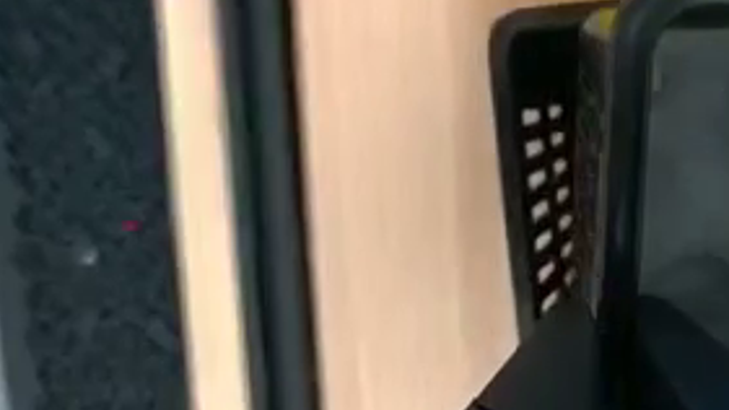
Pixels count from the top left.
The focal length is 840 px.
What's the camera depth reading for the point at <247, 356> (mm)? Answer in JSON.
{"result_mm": 271}
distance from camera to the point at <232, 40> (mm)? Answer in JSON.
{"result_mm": 261}
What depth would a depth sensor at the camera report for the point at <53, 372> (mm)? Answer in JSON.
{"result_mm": 635}
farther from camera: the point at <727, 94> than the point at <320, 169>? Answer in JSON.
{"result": false}
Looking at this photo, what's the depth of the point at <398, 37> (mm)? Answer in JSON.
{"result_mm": 226}
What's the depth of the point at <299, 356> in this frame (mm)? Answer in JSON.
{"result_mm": 260}
